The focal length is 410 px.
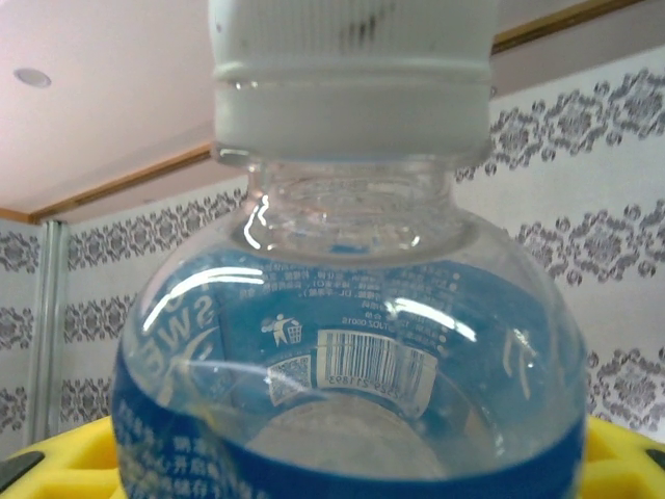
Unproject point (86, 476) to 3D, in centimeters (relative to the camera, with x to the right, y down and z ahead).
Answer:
(-3.5, 3.1, 5.7)

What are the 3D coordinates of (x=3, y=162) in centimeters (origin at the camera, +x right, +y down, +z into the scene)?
(-211.9, -58.7, 260.2)

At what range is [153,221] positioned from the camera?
694 millimetres

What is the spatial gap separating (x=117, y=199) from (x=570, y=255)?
333.5 cm

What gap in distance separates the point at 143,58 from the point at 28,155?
126.2 cm

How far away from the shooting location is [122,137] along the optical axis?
248.5cm

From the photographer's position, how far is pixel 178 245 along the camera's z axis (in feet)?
2.163

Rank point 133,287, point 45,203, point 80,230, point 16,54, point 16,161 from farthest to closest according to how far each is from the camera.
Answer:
point 45,203, point 16,161, point 16,54, point 80,230, point 133,287

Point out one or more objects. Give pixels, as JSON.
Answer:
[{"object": "blue-labelled plastic bottle", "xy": [353, 343]}, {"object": "white cap", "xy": [353, 52]}]

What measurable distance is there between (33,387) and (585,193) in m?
0.887

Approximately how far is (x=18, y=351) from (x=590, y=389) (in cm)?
85.4

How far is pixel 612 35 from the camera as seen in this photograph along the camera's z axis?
187.2cm

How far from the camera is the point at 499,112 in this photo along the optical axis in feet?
1.541

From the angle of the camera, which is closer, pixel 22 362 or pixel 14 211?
pixel 22 362

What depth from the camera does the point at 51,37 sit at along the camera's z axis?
172.3 centimetres

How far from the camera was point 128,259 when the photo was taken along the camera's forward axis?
70.6 centimetres

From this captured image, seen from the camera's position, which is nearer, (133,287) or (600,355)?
(600,355)

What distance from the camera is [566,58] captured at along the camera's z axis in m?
1.963
